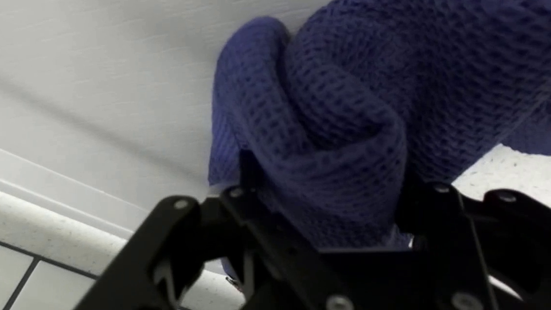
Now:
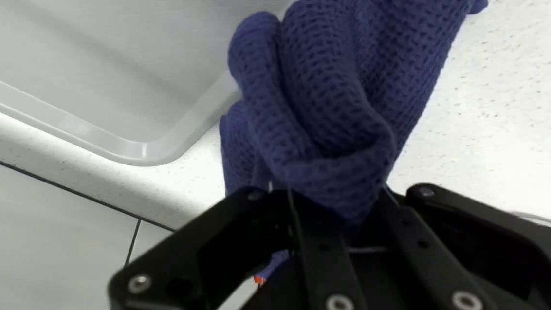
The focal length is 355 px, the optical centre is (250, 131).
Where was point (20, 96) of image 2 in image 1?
[106, 200]
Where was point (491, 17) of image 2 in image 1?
out of view
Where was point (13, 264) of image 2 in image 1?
out of view
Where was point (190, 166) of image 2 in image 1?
hidden
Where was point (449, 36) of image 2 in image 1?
moved
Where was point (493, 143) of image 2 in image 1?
out of view
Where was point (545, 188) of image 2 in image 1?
out of view
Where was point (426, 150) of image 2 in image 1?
out of view
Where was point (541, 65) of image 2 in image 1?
out of view
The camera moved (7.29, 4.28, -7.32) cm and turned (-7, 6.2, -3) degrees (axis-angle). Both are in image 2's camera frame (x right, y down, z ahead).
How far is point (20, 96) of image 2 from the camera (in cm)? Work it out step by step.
Same point in image 1: (106, 200)
Lens distortion: small
With the camera's turn undone = (106, 200) rotated by (7, -6.2, 3) degrees = (59, 149)
Shift in y = 149 - 96 = 53 px
Pixels from centre = 149 - 131 = 18 px
Depth = (focal length * move down - pixels from centre * move ahead) / shift = (355 * 4.28 - 18 * (-7.32)) / 53 = (1519.4 - (-131.76)) / 53 = 1651.16 / 53 = 31.2 cm
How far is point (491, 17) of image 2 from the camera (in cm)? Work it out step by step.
Same point in image 1: out of view, so can't triangulate
Depth by eye ≈ 23.8 cm
